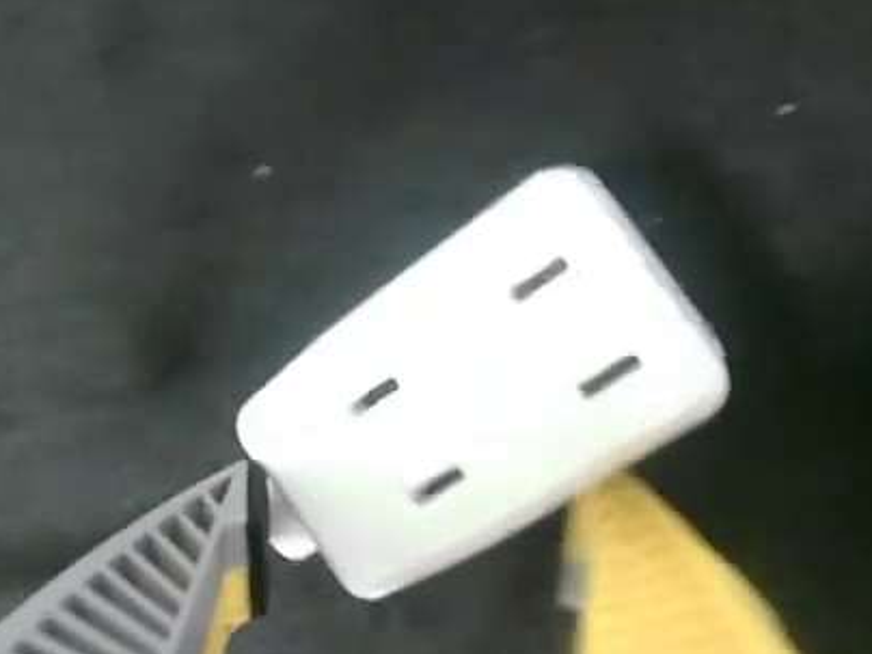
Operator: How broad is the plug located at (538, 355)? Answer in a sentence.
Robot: It measures about 31 millimetres.
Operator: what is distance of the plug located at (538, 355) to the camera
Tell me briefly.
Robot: 107 millimetres from the camera.
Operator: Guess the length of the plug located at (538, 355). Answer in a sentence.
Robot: I'd guess 50 millimetres.
